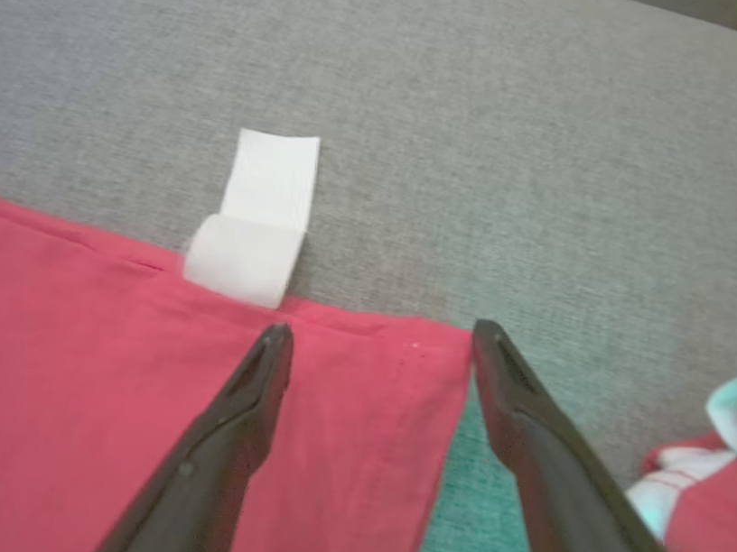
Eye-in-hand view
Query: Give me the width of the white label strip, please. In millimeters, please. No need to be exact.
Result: 27 mm
